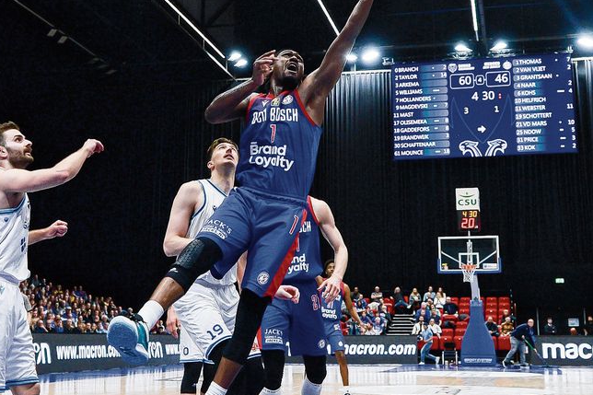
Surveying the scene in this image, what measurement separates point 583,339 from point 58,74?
57.3ft

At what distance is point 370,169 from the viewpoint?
77.2 feet

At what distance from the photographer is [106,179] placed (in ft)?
82.5

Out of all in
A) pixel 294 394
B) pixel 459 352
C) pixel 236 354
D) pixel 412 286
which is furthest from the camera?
pixel 412 286

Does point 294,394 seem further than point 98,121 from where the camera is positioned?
No

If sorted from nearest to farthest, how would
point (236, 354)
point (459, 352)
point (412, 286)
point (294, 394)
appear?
point (236, 354), point (294, 394), point (459, 352), point (412, 286)

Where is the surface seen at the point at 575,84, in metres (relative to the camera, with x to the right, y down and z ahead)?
(8.48, -3.46, 22.21)

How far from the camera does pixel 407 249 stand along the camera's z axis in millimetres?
23066

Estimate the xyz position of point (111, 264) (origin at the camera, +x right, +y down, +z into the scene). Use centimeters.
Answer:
(-582, 215, 2505)

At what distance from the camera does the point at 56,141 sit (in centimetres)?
2503

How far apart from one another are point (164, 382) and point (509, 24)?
1443 centimetres

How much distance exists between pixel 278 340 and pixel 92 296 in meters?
21.7

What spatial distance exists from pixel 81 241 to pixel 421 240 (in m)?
11.0

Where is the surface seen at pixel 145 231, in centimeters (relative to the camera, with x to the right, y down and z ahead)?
(-472, 108, 2464)

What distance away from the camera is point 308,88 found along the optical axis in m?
3.93

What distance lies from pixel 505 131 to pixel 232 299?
1606cm

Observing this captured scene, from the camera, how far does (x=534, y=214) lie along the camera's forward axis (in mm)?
22197

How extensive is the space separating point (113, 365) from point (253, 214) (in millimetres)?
16065

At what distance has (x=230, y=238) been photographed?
11.9 ft

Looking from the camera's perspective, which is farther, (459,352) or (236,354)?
(459,352)

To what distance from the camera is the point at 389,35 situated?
22.7 meters

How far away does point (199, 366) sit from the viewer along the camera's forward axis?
557 centimetres

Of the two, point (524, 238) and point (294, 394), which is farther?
point (524, 238)
